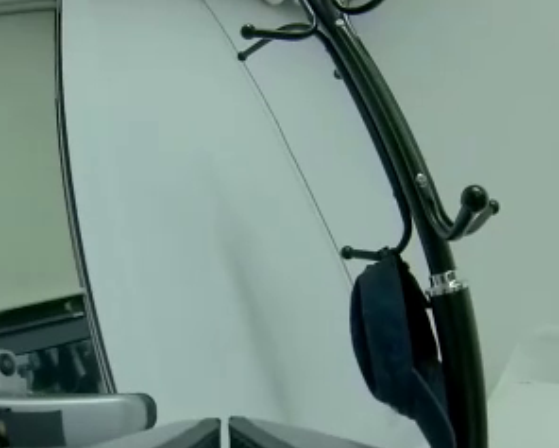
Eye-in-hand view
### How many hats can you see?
I can see one hat.

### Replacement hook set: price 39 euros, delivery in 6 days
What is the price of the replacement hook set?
39 euros.

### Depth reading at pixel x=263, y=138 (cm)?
roughly 108.8 centimeters

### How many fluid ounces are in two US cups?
There are 16 US fluid ounces in two US cups.

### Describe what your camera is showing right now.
A black coat stand with curved, ball-tipped hooks stands in front of a pale wall, with a dark blue cap hanging from it and my gripper's tips at the bottom edge.

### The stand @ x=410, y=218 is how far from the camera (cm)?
roughly 37.8 centimeters

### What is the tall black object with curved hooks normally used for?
It is normally used for hanging up coats, hats and bags.

